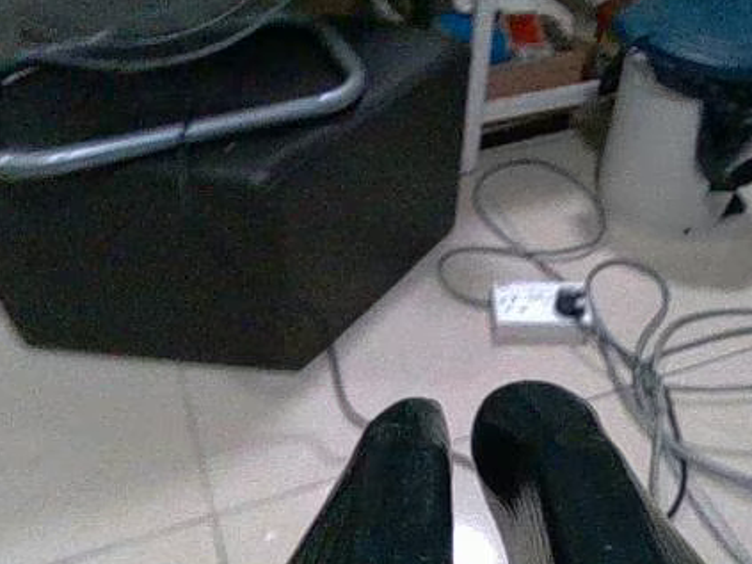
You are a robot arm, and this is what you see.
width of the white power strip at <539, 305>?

0.091 m or so.

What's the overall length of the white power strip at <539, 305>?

Approximately 0.138 m.

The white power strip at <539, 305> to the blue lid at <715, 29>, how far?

It's about 0.430 m.

